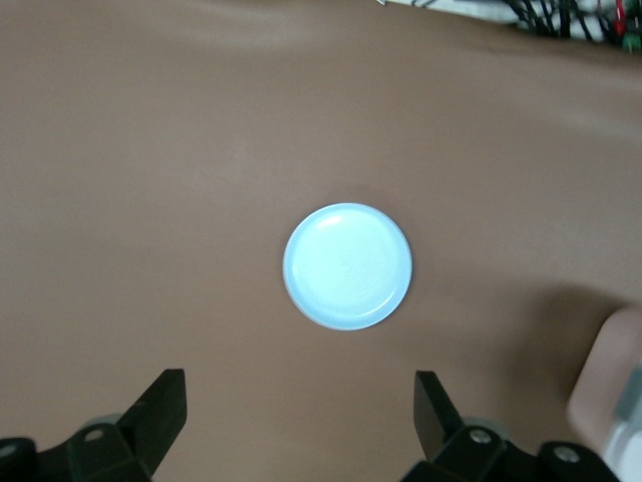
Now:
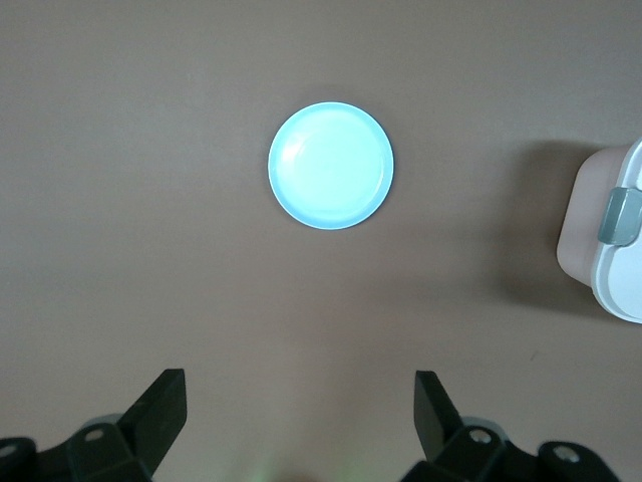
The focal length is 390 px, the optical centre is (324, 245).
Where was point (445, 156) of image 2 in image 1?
[465, 277]
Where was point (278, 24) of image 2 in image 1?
[323, 121]
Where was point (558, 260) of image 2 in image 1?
[568, 411]
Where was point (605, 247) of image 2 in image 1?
[621, 426]
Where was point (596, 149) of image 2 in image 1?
[625, 303]
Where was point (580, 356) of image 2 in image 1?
out of view
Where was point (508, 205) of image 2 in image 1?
[522, 340]
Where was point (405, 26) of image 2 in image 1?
[446, 146]
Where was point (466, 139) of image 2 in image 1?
[489, 265]
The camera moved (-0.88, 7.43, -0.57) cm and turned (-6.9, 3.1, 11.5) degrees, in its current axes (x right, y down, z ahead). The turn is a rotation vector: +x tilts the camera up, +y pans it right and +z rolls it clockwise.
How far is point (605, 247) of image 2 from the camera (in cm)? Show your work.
Same point in image 1: (621, 426)
Lens distortion: small
Corrected for the turn = (621, 426) rotated by (6.9, -3.1, -11.5) degrees = (602, 311)
Parallax in y = 311 − 247 = 64 px
Pixels from centre = 311 − 245 = 66 px
Depth = (focal length × move down − pixels from centre × move ahead) ÷ parallax = (390 × 7.43 − 66 × (-0.57)) ÷ 64 = (2897.7 − (-37.62)) ÷ 64 = 2935.32 ÷ 64 = 45.9 cm
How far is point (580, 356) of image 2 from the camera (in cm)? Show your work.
Same point in image 1: out of view, so can't triangulate
Depth ≈ 62.8 cm
